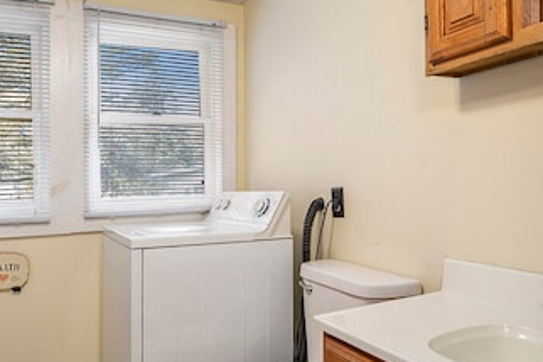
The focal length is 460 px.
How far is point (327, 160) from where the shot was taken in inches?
83.2

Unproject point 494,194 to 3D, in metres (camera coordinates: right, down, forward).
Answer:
(0.66, 0.04, 1.40)

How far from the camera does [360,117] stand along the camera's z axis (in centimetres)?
191

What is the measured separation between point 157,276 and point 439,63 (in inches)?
50.4

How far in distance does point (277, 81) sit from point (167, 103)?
26.2 inches

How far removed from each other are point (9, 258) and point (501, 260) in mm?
2162

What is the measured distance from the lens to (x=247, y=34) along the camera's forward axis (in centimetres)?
285

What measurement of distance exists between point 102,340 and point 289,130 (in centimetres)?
149

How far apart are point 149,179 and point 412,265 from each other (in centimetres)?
158

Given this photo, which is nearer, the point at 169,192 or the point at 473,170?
the point at 473,170

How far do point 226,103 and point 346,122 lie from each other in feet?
3.38

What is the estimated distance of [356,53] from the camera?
192 centimetres

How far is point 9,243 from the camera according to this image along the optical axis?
7.34 ft

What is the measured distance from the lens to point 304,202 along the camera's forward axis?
7.46 ft

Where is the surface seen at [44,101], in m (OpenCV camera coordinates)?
(-1.18, -0.41, 2.31)

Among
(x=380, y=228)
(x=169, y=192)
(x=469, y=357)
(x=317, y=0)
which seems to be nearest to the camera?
(x=469, y=357)

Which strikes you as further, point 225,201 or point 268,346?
point 225,201

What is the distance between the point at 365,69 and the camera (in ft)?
6.17

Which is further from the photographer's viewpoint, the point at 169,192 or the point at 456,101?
the point at 169,192

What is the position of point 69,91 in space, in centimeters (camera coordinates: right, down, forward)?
(-107, -47, 237)

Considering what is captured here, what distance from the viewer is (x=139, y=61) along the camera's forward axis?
2.58 m

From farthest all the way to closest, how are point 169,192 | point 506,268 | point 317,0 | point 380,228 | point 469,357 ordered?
point 169,192 → point 317,0 → point 380,228 → point 506,268 → point 469,357

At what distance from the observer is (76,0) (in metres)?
2.39
